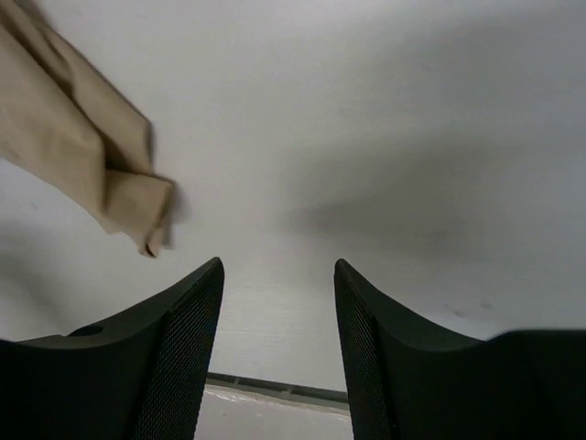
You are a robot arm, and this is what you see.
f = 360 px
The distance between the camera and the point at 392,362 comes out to 0.063 meters.
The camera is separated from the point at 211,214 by 0.221 meters.
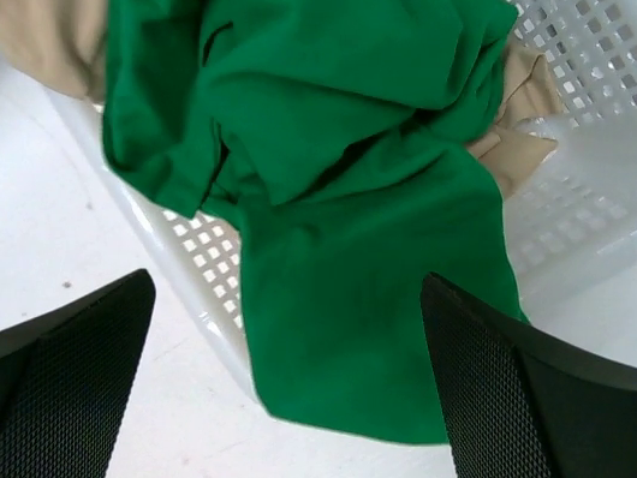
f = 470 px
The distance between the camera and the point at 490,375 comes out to 0.096 meters.
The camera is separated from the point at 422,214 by 0.206 meters.
